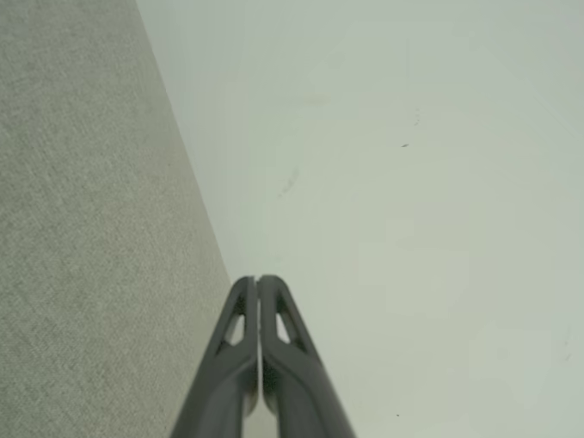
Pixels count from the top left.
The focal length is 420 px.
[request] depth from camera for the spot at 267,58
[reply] The camera is 520 mm from the spot at 267,58.
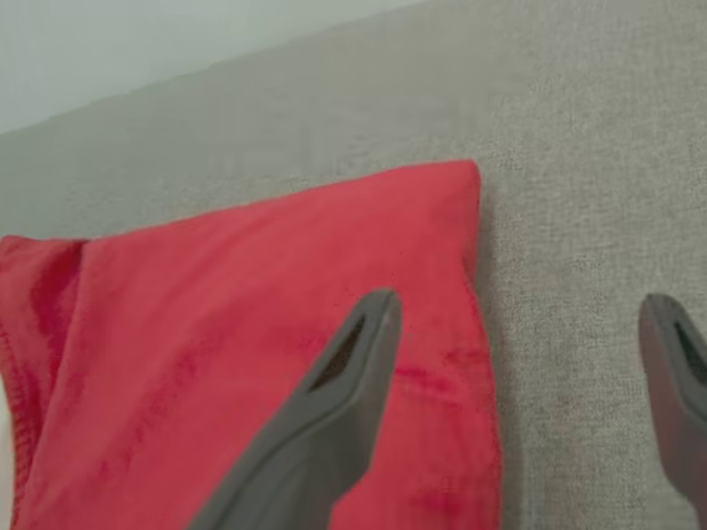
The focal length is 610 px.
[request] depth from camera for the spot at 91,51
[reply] The camera is 781 mm from the spot at 91,51.
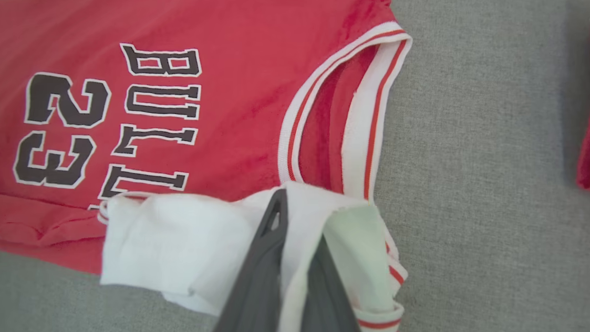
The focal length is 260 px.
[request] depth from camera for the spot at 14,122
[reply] The camera is 193 mm from the spot at 14,122.
